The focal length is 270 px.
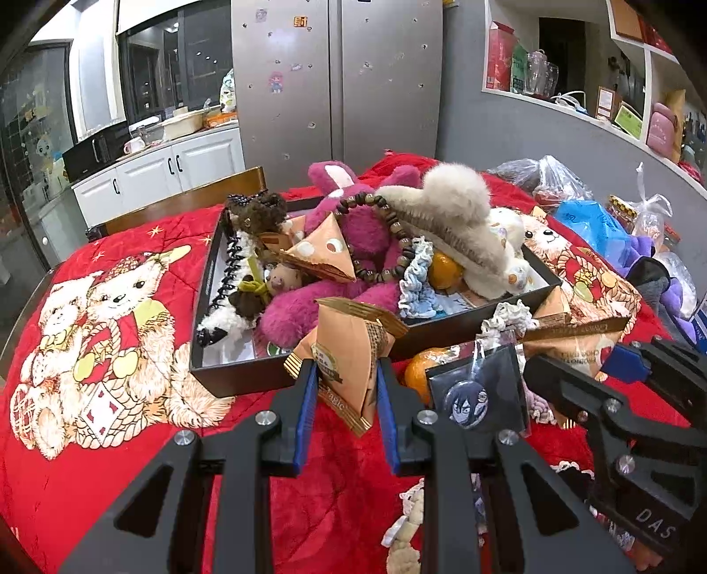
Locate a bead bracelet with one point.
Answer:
(398, 229)

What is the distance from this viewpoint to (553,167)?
404 mm

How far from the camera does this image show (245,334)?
0.195 m

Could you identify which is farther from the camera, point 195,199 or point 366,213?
point 195,199

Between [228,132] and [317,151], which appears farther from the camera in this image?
[228,132]

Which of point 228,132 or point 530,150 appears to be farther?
point 228,132

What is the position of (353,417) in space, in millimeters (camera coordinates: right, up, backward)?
(3, -53, -109)

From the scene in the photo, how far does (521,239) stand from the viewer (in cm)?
22.2

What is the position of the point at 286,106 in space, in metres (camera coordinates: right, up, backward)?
(-0.238, 0.759, -0.878)

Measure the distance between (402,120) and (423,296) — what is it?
3.691 feet

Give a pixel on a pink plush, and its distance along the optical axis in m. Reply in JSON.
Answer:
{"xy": [354, 229], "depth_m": 0.219}

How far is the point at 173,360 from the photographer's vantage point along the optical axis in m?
0.185

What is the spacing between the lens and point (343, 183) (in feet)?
0.924

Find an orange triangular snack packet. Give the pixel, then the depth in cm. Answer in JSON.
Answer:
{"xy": [349, 353], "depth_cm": 10.5}

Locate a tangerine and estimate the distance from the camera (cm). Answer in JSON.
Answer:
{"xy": [418, 371], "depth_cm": 15.8}

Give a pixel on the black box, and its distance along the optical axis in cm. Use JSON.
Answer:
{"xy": [248, 379], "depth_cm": 15.8}

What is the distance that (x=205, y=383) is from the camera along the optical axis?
0.493 ft

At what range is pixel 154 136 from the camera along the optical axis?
1.230 metres

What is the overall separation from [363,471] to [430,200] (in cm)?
18.4

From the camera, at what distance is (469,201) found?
16.5cm

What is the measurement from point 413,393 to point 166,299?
0.256 meters

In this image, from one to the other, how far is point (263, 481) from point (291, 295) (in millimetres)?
133

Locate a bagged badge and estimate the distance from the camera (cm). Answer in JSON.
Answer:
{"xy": [473, 393], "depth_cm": 14.5}
